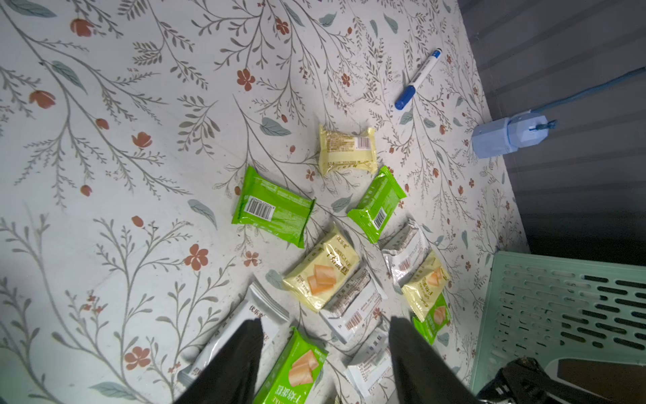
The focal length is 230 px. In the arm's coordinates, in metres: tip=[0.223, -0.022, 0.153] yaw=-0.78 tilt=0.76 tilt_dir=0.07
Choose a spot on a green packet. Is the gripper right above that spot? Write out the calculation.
Green packet: at (297, 367)
Going straight down, the gripper lands at: (242, 269)
Gap right in the picture ≈ 0.052 m
Gap up in the picture ≈ -0.092 m
Picture right, in the arm's axes = (cos(yaw), sin(yaw)) = (cos(-0.78), sin(-0.78)) = (0.711, -0.703)
Picture up, in the arm's axes = (-sin(yaw), cos(yaw)) = (0.703, 0.711)
Move = gap right · picture right + gap up · picture up = 0.052 · (0.711, -0.703) + (-0.092) · (0.703, 0.711) = (-0.028, -0.102) m
Goal = tip + move = (0.223, -0.022) + (-0.028, -0.102) = (0.195, -0.124) m
Length of the move = √((-0.028)² + (-0.102)²) = 0.106 m
Lined up (within 0.02 m)? 0.106 ≥ 0.02, so no
